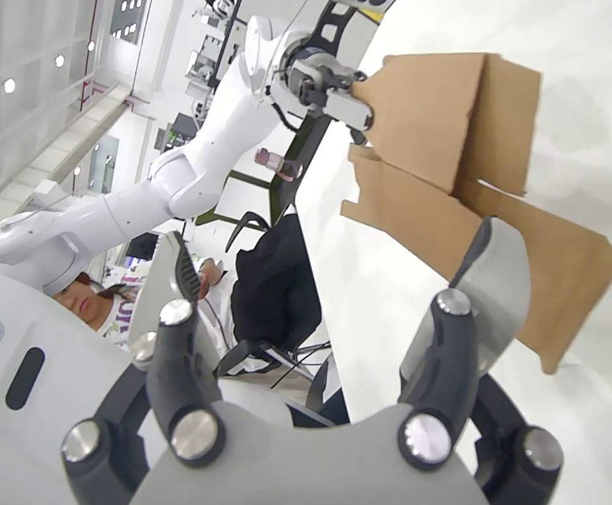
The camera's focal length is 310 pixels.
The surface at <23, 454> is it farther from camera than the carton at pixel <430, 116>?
Yes.
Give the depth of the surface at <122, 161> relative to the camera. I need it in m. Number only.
5.80
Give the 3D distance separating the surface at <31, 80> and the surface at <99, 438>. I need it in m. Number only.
7.19
